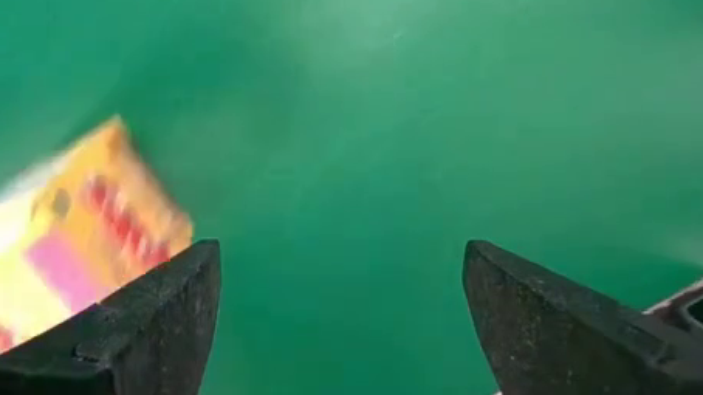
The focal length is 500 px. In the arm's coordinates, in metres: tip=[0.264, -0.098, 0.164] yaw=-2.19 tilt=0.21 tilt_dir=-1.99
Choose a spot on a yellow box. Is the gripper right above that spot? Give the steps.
Yellow box: pixel (54, 253)
Spot straight below the gripper: (255, 115)
Gap right in the image ≈ -0.073 m
Gap up in the image ≈ -0.014 m
Image right, in the arm's axes = (cos(yaw), sin(yaw)) = (cos(-2.19), sin(-2.19)) = (-0.580, -0.814)
Image up, in the arm's axes = (-sin(yaw), cos(yaw)) = (0.814, -0.580)
Move = gap right × image right + gap up × image up = -0.073 × (-0.580, -0.814) + (-0.014) × (0.814, -0.580) = (0.031, 0.068) m
New position = tip + move = (0.264, -0.098) + (0.031, 0.068) = (0.295, -0.030) m
Distance to move = √(0.031² + 0.068²) = 0.075 m
Lined up (within 0.02 m)? 0.075 ≥ 0.02, so no
